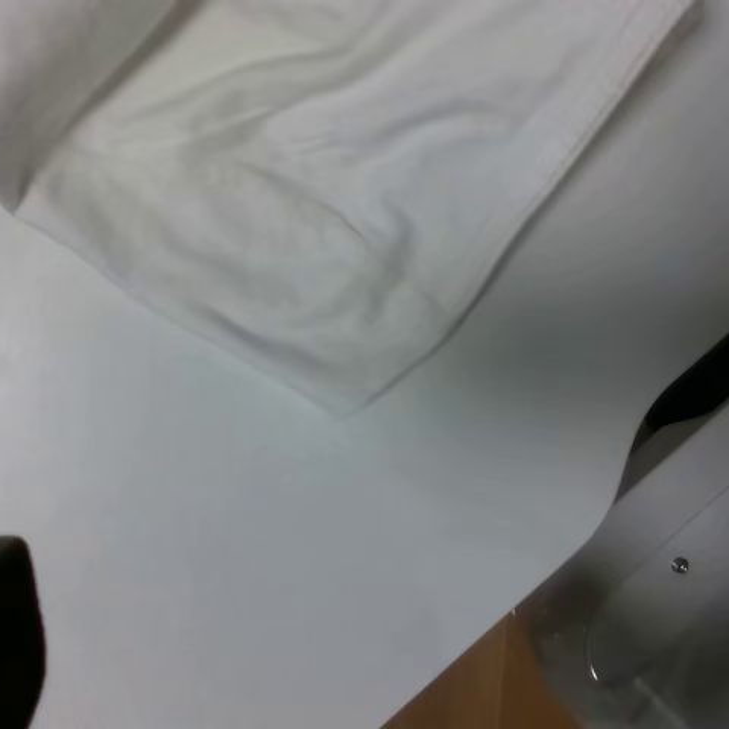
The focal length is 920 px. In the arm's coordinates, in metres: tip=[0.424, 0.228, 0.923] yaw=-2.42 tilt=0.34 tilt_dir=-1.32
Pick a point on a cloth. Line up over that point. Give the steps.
Cloth: at (306, 175)
Where the gripper would land: (288, 396)
Error right in the image ≈ 0.007 m
Error up in the image ≈ 0.076 m
Image right, in the arm's axes = (cos(yaw), sin(yaw)) = (cos(-2.42), sin(-2.42)) = (-0.751, -0.661)
Image up, in the arm's axes = (-sin(yaw), cos(yaw)) = (0.661, -0.751)
Move = error right × image right + error up × image up = 0.007 × (-0.751, -0.661) + 0.076 × (0.661, -0.751) = (0.045, -0.062) m
Goal = tip + move = (0.424, 0.228) + (0.045, -0.062) = (0.469, 0.166) m
Length of the move = √(0.045² + (-0.062)²) = 0.077 m
Already lined up (within 0.02 m)? 0.077 ≥ 0.02, so no
